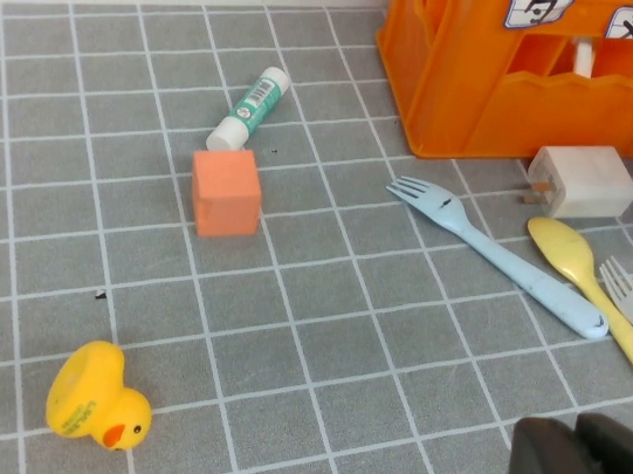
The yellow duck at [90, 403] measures two inches across.
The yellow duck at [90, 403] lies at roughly thirteen inches from the camera.
